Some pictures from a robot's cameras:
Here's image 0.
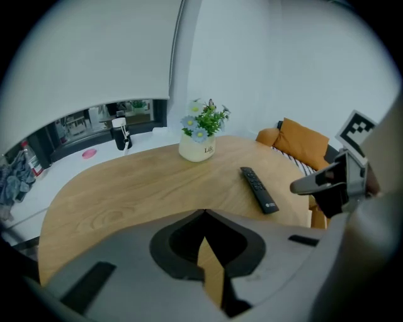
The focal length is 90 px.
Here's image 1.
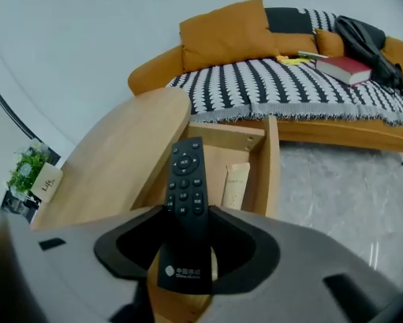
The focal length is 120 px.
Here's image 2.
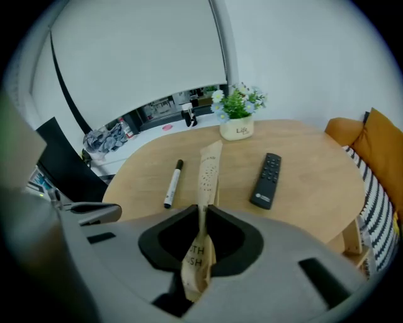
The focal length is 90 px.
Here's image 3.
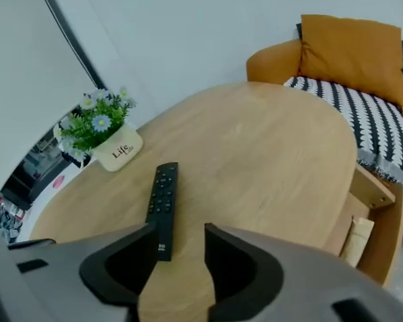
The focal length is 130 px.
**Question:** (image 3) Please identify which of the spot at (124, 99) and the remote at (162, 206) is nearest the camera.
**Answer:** The remote at (162, 206)

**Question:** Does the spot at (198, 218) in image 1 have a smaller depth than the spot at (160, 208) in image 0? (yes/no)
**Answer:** Yes

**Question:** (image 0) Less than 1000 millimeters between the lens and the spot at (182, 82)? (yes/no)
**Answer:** Yes

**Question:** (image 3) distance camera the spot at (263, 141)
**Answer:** 228 millimeters

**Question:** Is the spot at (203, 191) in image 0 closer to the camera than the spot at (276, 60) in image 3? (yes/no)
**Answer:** Yes

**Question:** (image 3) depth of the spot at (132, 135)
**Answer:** 290 millimeters

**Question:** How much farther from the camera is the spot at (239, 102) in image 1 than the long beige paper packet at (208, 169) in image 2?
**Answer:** 218 millimeters

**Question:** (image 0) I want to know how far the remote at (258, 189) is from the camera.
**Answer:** 206 millimeters

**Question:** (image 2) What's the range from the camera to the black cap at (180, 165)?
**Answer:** 279 millimeters

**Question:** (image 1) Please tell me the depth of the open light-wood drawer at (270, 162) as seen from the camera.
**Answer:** 166 millimeters

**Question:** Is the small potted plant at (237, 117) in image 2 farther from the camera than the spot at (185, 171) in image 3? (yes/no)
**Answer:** Yes

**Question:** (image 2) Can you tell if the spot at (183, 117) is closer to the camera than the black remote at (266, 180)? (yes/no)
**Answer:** No

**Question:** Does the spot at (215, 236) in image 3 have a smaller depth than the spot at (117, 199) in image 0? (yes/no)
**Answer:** Yes

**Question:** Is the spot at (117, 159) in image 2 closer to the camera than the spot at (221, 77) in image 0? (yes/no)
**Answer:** No

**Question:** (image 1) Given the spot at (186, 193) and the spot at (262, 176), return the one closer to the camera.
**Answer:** The spot at (186, 193)

